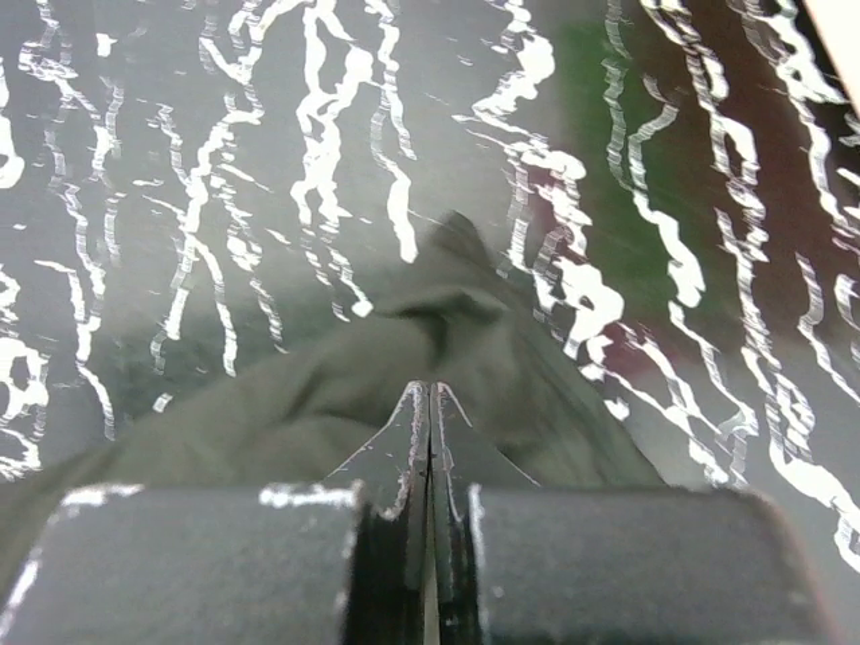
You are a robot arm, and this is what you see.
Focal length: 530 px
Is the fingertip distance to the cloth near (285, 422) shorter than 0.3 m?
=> yes
